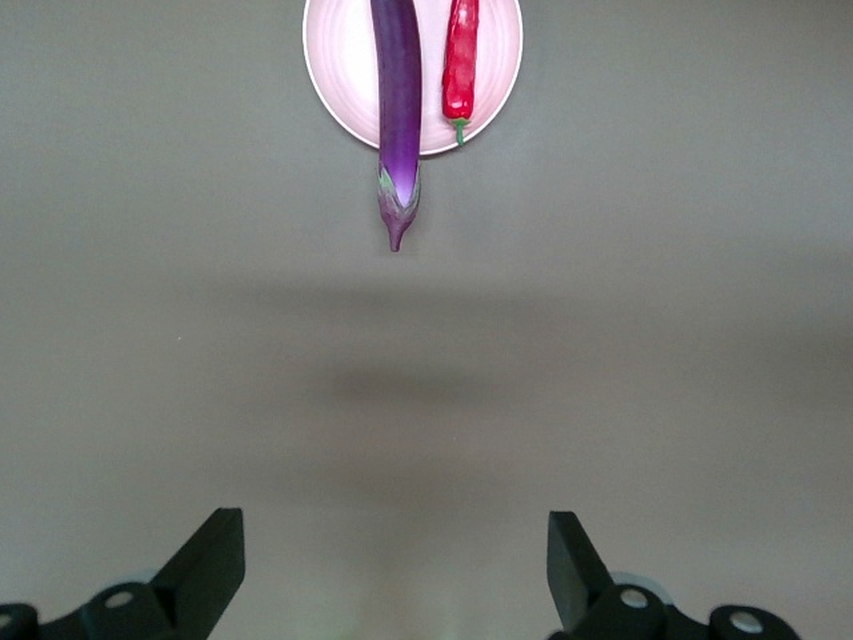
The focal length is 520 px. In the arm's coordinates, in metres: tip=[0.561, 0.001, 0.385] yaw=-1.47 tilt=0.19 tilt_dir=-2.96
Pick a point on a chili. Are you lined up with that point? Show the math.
Chili: at (460, 52)
Where the gripper would land: (413, 281)
Offset right in the image ≈ 0.048 m
Offset up in the image ≈ 0.211 m
Image right, in the arm's axes = (cos(yaw), sin(yaw)) = (cos(-1.47), sin(-1.47)) = (0.101, -0.995)
Image up, in the arm's axes = (-sin(yaw), cos(yaw)) = (0.995, 0.101)
Move = offset right × image right + offset up × image up = 0.048 × (0.101, -0.995) + 0.211 × (0.995, 0.101) = (0.215, -0.026) m
Target = tip + move = (0.561, 0.001) + (0.215, -0.026) = (0.776, -0.025) m
Length of the move = √(0.215² + (-0.026)²) = 0.217 m
Lined up (within 0.02 m)? 0.217 ≥ 0.02, so no
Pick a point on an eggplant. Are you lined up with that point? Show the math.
Eggplant: at (395, 32)
Where the gripper would land: (413, 281)
Offset right in the image ≈ -0.009 m
Offset up in the image ≈ 0.226 m
Image right, in the arm's axes = (cos(yaw), sin(yaw)) = (cos(-1.47), sin(-1.47)) = (0.101, -0.995)
Image up, in the arm's axes = (-sin(yaw), cos(yaw)) = (0.995, 0.101)
Move = offset right × image right + offset up × image up = -0.009 × (0.101, -0.995) + 0.226 × (0.995, 0.101) = (0.224, 0.032) m
Target = tip + move = (0.561, 0.001) + (0.224, 0.032) = (0.785, 0.033) m
Length of the move = √(0.224² + 0.032²) = 0.226 m
Lined up (within 0.02 m)? 0.226 ≥ 0.02, so no
